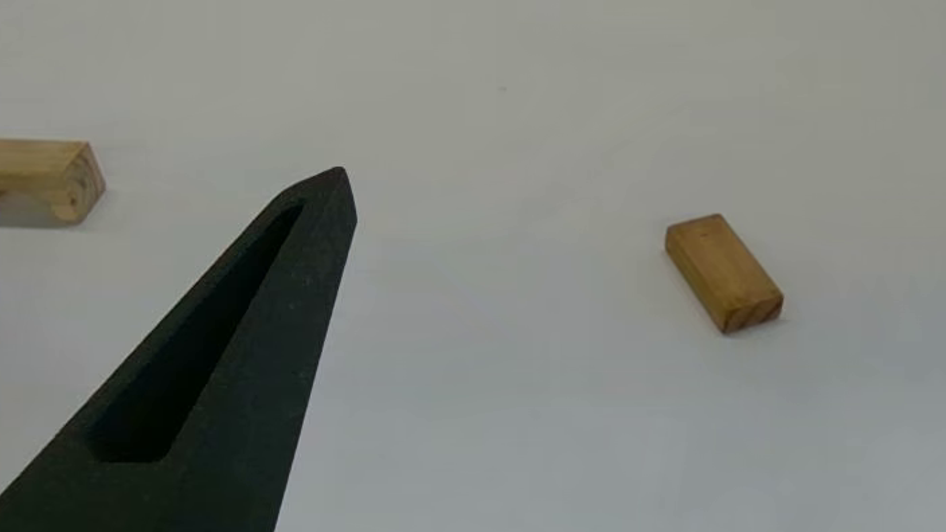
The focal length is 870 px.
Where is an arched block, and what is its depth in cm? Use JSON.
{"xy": [18, 178], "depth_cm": 38.3}
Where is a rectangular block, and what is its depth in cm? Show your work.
Pixel: (724, 273)
Opposite edges: (693, 293), (750, 253)
Size in the image = √((750 - 693)² + (293 - 253)²) = 70 px
True size ≈ 3.1 cm
Distance = focal length × true size / size in the image = 870 × 3.1 / 70 = 38.5 cm
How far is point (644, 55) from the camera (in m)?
0.544
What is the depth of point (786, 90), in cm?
51.6
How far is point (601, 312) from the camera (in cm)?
36.9
